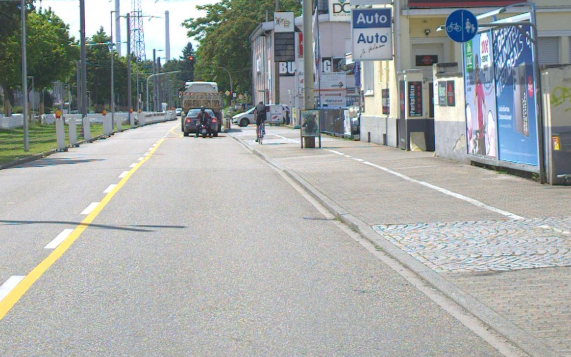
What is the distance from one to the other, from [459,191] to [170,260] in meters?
10.8

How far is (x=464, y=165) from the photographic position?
33.7 m

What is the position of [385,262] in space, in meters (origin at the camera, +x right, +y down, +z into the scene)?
(0.98, 0.82, 16.56)

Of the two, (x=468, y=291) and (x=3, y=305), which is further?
(x=468, y=291)

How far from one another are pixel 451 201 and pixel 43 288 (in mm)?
11300

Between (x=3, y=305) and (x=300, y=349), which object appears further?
(x=3, y=305)

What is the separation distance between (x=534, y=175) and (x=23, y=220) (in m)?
10.8

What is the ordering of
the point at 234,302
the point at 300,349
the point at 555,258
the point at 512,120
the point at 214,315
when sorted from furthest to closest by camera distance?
the point at 512,120
the point at 555,258
the point at 234,302
the point at 214,315
the point at 300,349

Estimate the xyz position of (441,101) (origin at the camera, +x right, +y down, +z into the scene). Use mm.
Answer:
(4493, -2208, 48403)

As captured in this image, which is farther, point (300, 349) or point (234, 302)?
point (234, 302)

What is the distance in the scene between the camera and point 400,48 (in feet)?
168

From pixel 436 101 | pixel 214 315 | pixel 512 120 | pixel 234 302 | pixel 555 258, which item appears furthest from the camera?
pixel 436 101

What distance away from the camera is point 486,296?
1358cm

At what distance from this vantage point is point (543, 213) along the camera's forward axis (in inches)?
854

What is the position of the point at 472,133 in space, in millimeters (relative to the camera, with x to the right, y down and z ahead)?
(4351, -1052, 39152)

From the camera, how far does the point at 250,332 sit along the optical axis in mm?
11427

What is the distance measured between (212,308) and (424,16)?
39685 mm

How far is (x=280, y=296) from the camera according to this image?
44.6 ft

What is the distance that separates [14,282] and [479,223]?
7829 millimetres

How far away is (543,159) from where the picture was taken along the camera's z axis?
101ft

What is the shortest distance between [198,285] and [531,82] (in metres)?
18.4

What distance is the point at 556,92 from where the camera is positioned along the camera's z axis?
97.7 feet

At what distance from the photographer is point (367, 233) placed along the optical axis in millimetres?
20184
